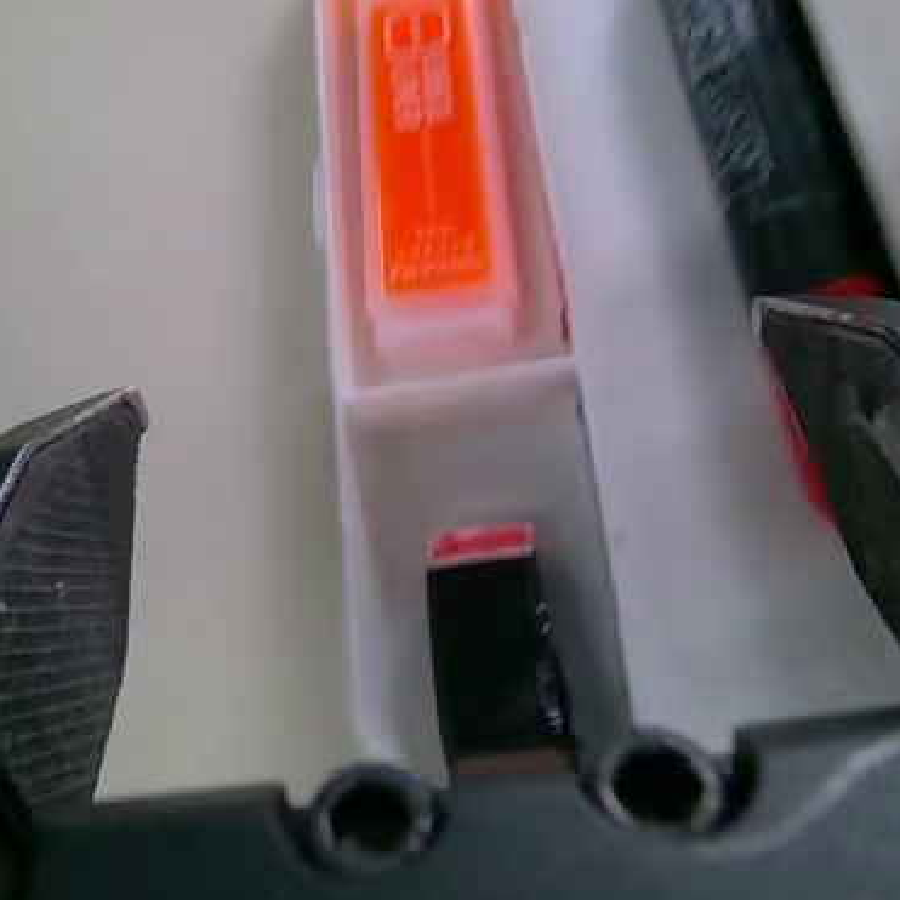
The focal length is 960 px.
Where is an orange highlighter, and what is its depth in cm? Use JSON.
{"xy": [442, 292], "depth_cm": 14.5}
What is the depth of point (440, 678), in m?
0.13
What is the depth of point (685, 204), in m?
0.16
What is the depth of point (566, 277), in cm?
15.6
